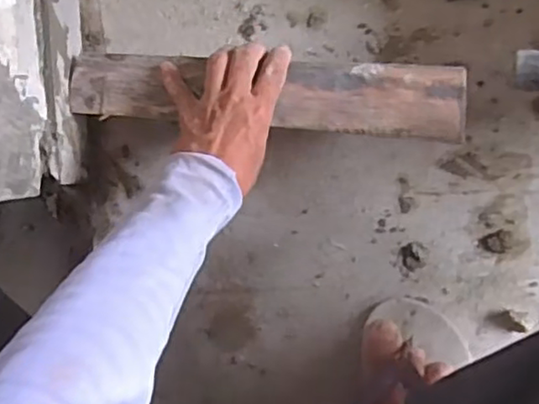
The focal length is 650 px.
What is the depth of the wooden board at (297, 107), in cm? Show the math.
Edge pixels: (70, 77), (467, 105)
True size ≈ 34.5 cm
Size in the image = √((467 − 70)² + (105 − 77)²) = 398 px
Depth = focal length × true size ÷ size in the image = 650 × 34.5 ÷ 398 = 56.3 cm
